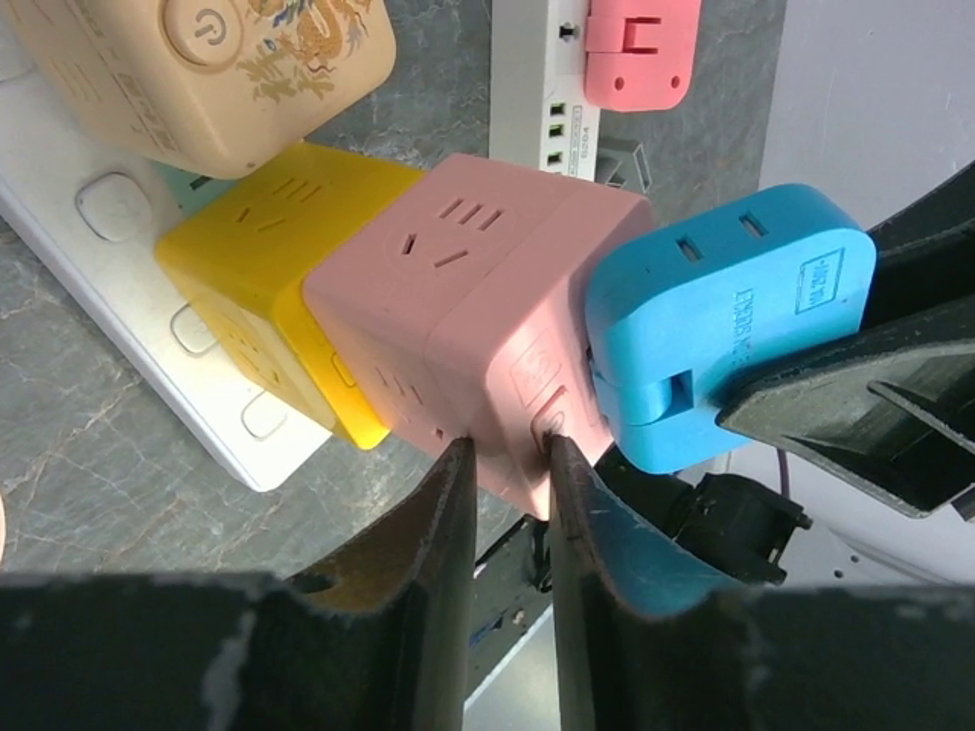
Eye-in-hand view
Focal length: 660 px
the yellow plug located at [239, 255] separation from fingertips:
83 millimetres
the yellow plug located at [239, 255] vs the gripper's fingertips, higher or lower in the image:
higher
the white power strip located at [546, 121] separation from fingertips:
194 millimetres
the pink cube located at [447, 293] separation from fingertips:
39 millimetres
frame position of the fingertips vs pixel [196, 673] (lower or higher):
higher
